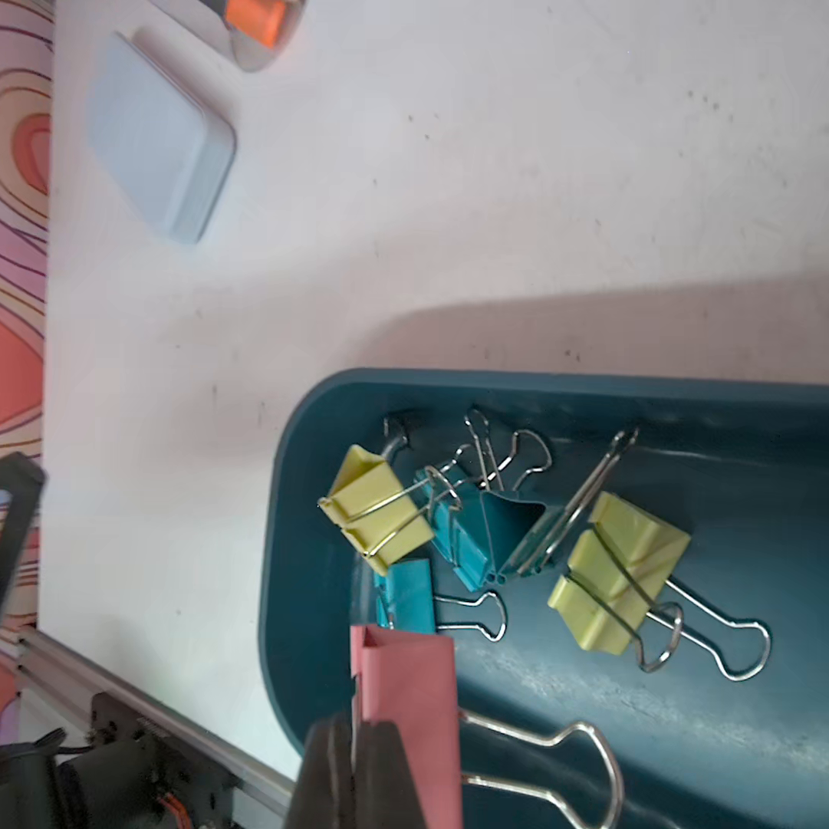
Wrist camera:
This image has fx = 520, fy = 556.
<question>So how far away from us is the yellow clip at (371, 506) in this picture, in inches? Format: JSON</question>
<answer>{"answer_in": 9.0}</answer>
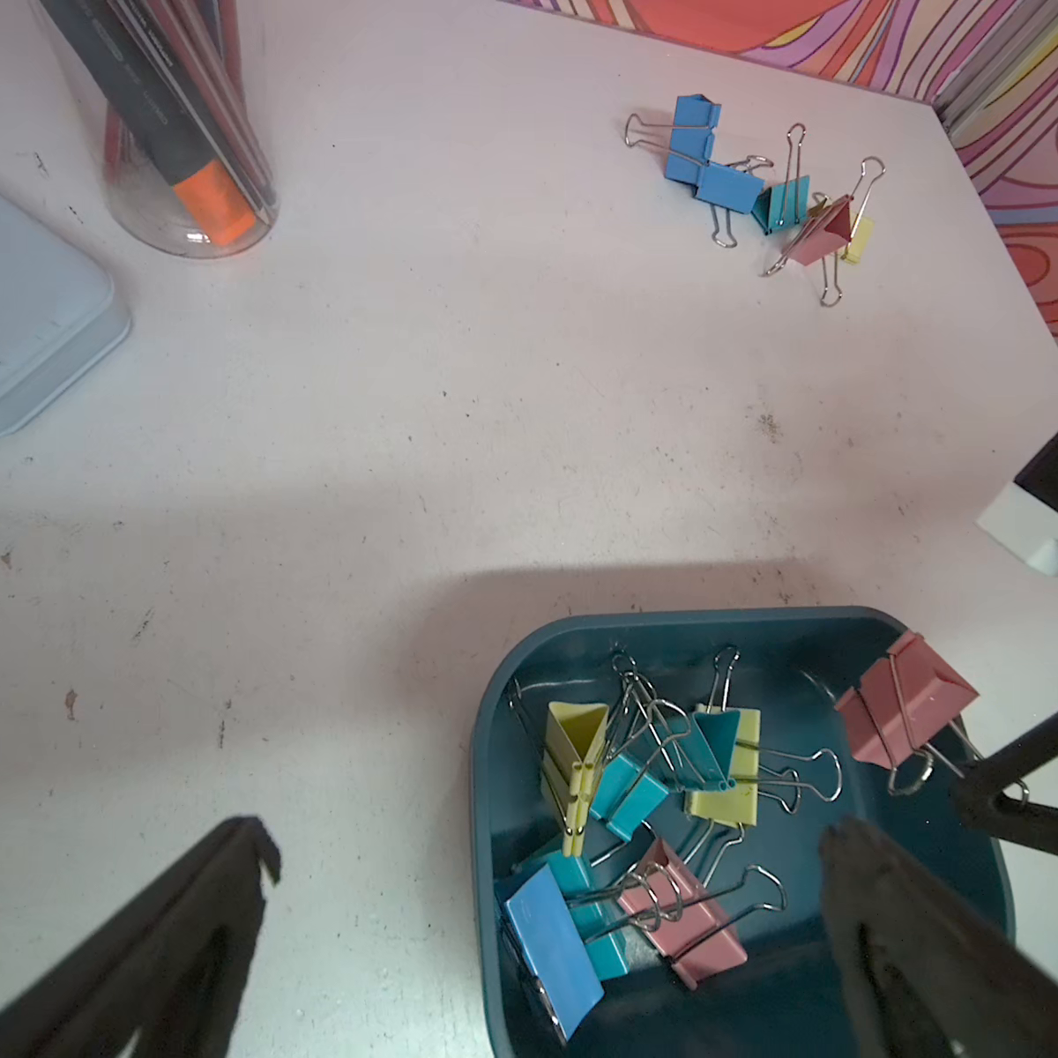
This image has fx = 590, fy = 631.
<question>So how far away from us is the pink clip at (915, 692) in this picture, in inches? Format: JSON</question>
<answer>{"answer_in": 10.3}</answer>
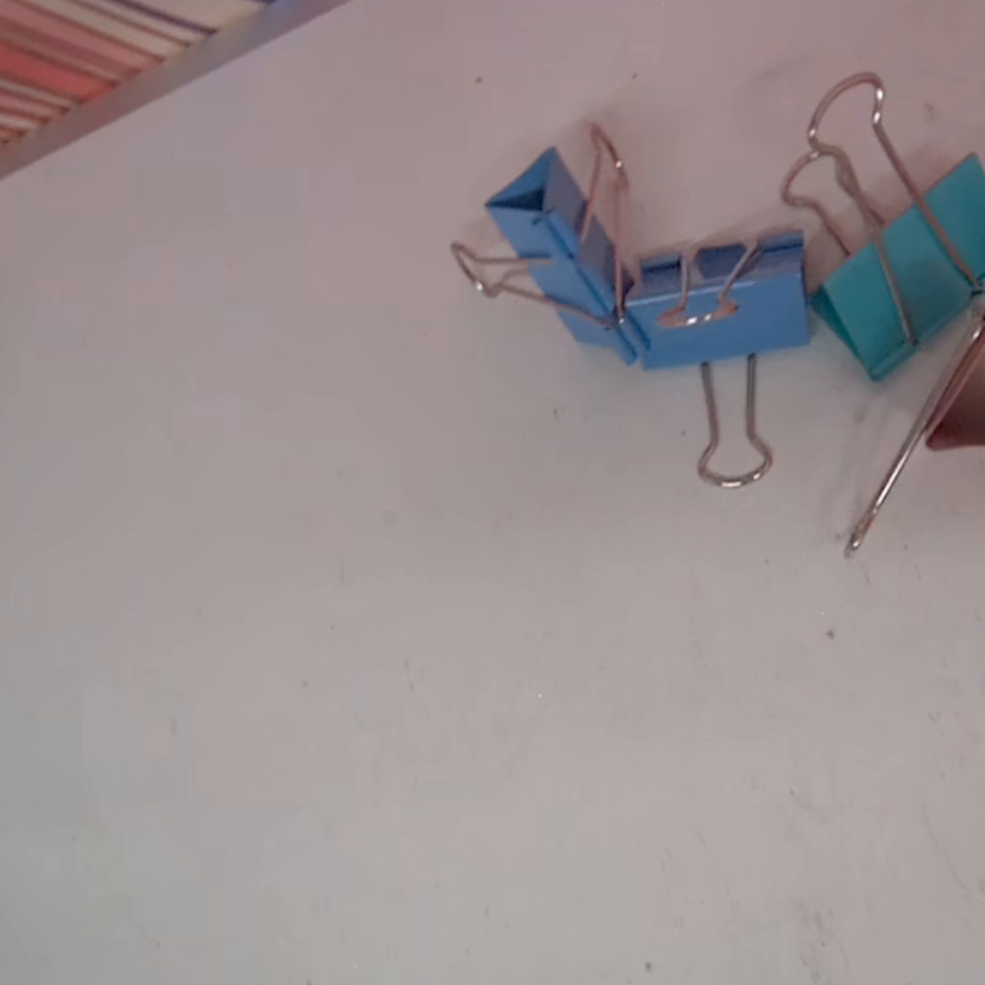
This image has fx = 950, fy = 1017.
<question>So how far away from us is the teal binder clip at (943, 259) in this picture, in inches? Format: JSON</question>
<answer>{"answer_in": 10.7}</answer>
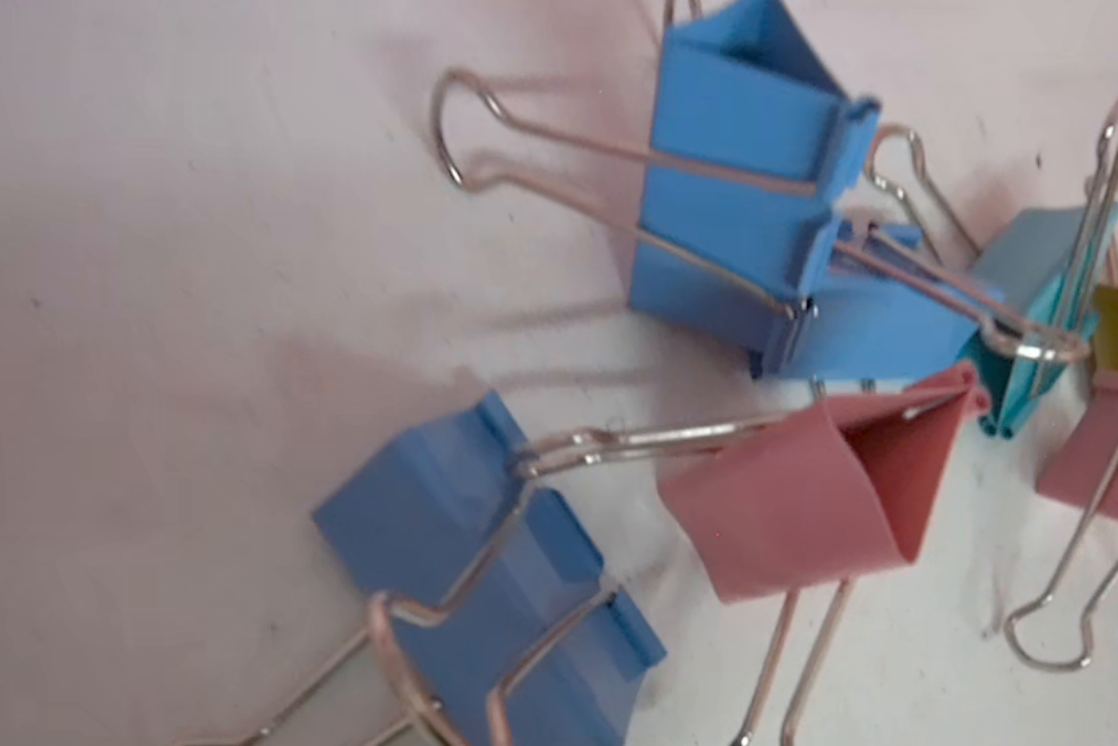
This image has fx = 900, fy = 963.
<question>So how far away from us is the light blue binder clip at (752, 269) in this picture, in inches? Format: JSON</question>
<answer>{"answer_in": 6.0}</answer>
